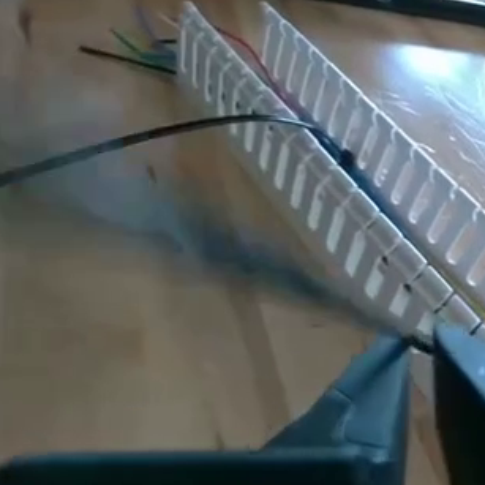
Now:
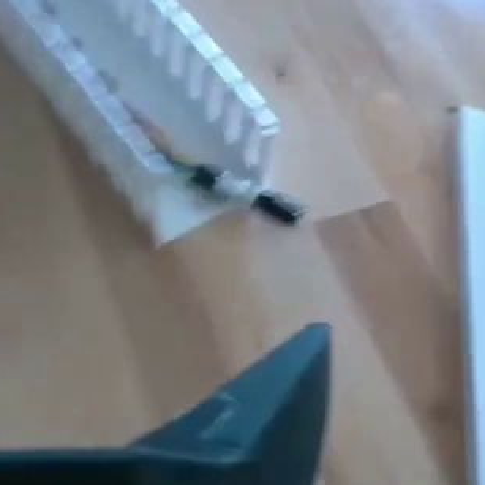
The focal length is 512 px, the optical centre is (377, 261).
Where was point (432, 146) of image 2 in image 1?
out of view
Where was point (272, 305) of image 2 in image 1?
out of view
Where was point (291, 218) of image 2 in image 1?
out of view
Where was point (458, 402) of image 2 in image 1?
out of view
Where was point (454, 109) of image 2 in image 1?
out of view
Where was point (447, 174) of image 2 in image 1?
out of view
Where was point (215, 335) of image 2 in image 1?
out of view
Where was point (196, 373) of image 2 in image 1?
out of view
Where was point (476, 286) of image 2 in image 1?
out of view
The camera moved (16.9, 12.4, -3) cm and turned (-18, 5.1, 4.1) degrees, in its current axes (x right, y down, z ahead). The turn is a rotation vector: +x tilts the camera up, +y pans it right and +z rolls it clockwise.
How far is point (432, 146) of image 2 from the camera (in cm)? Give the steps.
Same point in image 1: out of view, so can't triangulate
Estimated depth ~ 28.2 cm
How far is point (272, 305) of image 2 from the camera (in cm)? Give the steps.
Same point in image 1: out of view, so can't triangulate
Estimated depth ~ 21.3 cm
